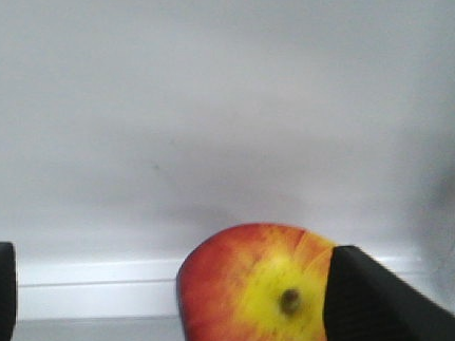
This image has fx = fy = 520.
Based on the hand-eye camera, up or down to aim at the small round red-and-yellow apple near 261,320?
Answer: Down
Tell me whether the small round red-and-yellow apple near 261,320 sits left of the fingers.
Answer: No
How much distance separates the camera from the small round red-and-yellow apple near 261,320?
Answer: 16.7 centimeters
